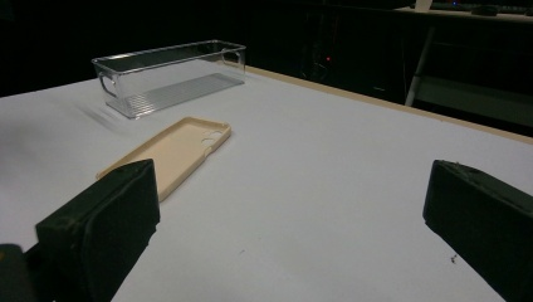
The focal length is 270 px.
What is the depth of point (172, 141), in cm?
36.1
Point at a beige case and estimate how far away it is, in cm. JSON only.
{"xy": [180, 147], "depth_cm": 34.7}
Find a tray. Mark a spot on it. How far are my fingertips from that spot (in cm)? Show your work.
Where the fingertips would meet: pixel (287, 166), depth ~ 11.2 cm
Tray: pixel (152, 78), depth ~ 41.5 cm
Ahead = object depth - fingertip depth = 41.5 - 11.2 = 30.3 cm
Right of the fingertips ~ -18.1 cm
Down from the fingertips ~ -11.6 cm
Distance = sqrt(ahead**2 + right**2 + down**2) = sqrt(30.3**2 + (-18.1)**2 + (-11.6)**2) = 37.2 cm
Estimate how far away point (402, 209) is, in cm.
26.2
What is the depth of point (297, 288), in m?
0.192
